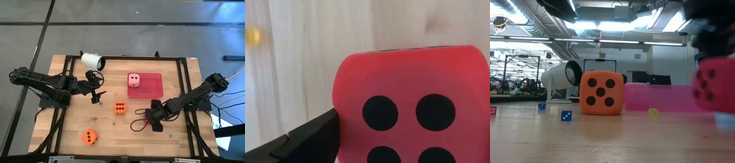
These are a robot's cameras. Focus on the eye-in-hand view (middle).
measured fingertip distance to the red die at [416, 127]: 1.4 cm.
